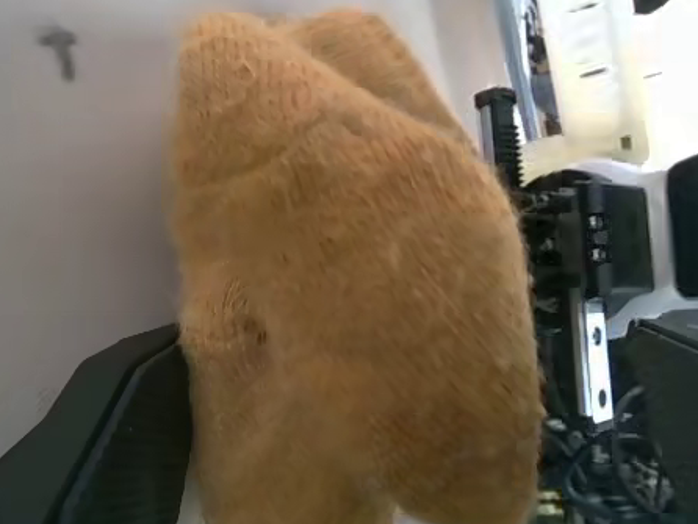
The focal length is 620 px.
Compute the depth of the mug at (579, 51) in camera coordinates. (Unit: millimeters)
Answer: I can't see the mug here.
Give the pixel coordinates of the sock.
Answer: (348, 337)
